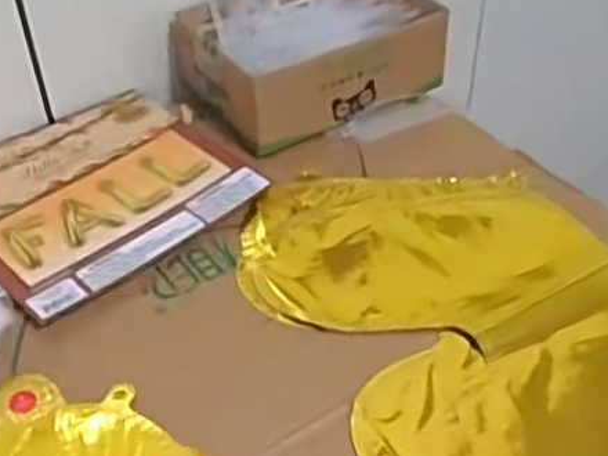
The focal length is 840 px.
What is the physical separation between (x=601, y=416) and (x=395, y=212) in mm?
196

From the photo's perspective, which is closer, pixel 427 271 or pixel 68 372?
pixel 68 372

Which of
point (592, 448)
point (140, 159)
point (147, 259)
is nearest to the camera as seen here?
point (592, 448)

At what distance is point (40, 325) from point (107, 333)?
0.134 ft

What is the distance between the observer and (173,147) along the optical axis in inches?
25.54

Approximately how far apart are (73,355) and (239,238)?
0.454 ft

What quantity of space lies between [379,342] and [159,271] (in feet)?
0.50

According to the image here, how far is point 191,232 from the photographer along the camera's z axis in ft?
1.89

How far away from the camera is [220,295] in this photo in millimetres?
544

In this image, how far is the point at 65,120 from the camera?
684 mm

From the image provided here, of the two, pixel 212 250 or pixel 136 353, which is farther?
pixel 212 250

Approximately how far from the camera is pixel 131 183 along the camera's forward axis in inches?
24.34

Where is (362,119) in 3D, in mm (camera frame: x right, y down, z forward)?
(47, -86, 676)

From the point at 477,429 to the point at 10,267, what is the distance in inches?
12.33

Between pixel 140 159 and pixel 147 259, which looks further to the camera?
pixel 140 159

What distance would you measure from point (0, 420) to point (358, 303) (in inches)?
8.84

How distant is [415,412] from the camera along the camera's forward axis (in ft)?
1.53

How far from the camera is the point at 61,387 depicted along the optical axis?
0.49 metres

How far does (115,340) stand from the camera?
51.7 cm

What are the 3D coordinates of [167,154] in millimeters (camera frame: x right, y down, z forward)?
(-104, -56, 643)

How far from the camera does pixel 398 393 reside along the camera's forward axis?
47.3 centimetres

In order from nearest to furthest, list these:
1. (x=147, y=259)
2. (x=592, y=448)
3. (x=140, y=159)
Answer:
(x=592, y=448) < (x=147, y=259) < (x=140, y=159)

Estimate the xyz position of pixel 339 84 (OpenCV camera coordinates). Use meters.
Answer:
(0.027, -0.109, 0.646)
